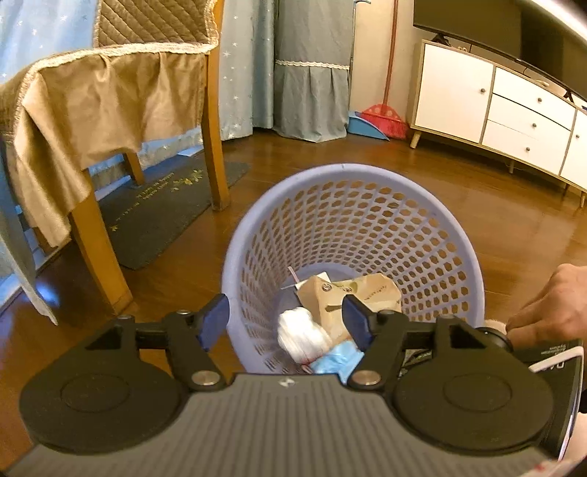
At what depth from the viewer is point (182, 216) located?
0.683 m

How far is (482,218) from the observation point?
759 millimetres

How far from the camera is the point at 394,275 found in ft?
1.070

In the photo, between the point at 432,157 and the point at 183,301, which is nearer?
the point at 183,301

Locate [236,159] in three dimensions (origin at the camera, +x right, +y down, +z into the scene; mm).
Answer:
(-191, -293, 1015)

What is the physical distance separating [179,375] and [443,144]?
5.916 ft

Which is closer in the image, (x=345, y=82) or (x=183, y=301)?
(x=183, y=301)

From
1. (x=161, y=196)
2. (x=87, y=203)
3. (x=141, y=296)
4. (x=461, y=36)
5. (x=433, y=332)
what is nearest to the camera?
(x=433, y=332)

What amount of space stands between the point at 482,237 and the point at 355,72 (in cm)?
115.1

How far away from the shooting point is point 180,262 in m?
0.547

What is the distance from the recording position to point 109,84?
0.244 meters

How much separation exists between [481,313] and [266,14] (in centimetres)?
135.6

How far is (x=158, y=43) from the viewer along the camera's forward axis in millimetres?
322

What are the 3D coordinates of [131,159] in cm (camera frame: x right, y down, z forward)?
(-48.6, -24.2, 74.9)

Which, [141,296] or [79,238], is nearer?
[79,238]

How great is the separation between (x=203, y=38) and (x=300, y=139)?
2.800 feet

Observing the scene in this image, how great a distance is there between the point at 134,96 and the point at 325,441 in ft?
1.392

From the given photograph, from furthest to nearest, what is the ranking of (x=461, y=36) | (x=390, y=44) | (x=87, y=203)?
(x=390, y=44)
(x=461, y=36)
(x=87, y=203)

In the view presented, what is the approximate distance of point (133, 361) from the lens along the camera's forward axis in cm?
6.1

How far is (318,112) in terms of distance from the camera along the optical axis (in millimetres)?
1192

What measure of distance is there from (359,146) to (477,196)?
23.48 inches

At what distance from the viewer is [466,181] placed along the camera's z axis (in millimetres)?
999

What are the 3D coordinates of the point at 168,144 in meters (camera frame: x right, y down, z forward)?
(-0.427, -0.333, 0.902)
